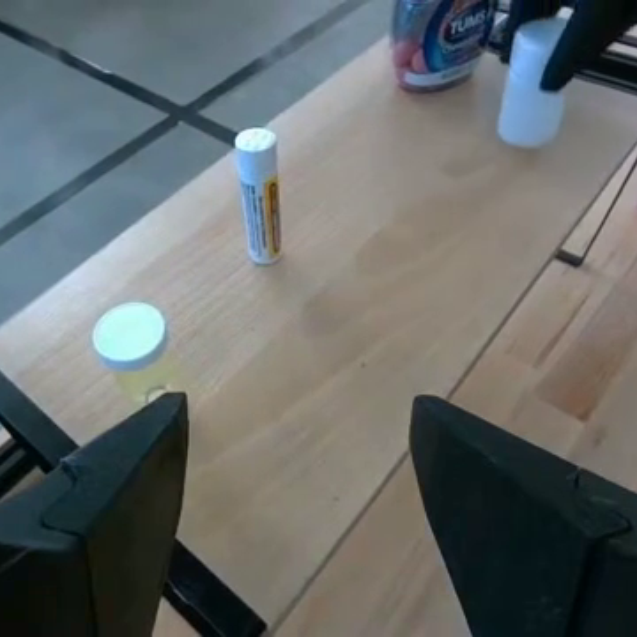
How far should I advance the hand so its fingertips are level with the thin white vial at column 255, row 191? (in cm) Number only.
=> 17.4
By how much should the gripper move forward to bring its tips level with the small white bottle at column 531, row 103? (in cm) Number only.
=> 24.8
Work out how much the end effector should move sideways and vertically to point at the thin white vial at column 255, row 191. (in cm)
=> 1.2 to the left; 2.2 up
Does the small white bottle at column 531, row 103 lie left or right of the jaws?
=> right
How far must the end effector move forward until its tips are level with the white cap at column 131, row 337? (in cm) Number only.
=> 9.5
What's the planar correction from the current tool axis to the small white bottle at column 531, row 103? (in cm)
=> 14.3 to the right; 6.2 up
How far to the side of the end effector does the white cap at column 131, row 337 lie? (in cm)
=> 5.6 to the left
